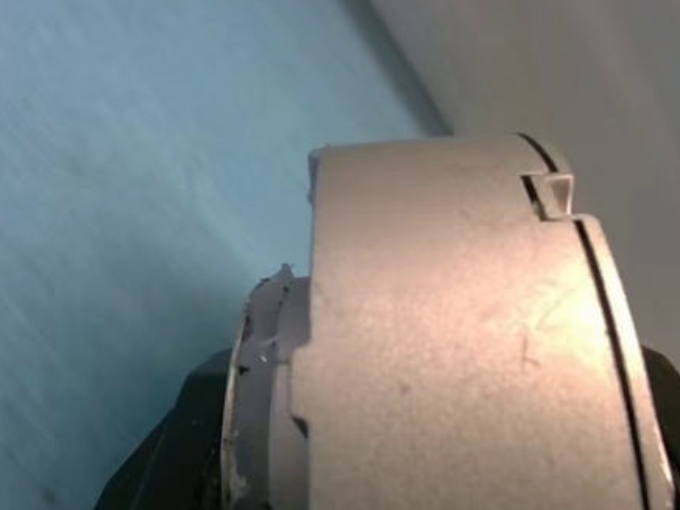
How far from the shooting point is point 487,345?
0.07 m

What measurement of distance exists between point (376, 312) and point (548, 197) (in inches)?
1.08

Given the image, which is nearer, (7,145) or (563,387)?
(563,387)

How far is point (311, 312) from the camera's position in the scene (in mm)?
68

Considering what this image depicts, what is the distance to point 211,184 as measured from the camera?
0.536 ft

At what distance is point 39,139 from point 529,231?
3.89 inches

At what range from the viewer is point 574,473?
0.06m

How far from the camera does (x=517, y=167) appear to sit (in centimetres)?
8.1

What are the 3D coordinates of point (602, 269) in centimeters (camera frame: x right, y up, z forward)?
(3.1, -0.2, 7.2)

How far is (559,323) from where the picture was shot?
0.07 m

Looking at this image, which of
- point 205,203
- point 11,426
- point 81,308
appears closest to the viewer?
point 11,426

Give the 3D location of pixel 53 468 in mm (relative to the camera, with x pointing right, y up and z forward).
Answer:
(-41, -31, 88)

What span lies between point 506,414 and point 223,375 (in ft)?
0.12

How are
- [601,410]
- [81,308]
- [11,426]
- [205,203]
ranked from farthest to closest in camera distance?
[205,203]
[81,308]
[11,426]
[601,410]

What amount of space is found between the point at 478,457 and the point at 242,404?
0.03 m

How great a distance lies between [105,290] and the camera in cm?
11.4

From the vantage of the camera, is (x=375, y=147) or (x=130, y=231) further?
(x=130, y=231)

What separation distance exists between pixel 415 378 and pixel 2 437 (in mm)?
61

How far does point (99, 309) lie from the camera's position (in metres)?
0.11

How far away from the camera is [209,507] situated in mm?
65

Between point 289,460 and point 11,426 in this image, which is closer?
point 289,460

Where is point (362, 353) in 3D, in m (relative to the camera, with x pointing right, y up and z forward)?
(0.002, -0.011, 0.065)

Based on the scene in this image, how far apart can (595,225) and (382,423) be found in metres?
0.04
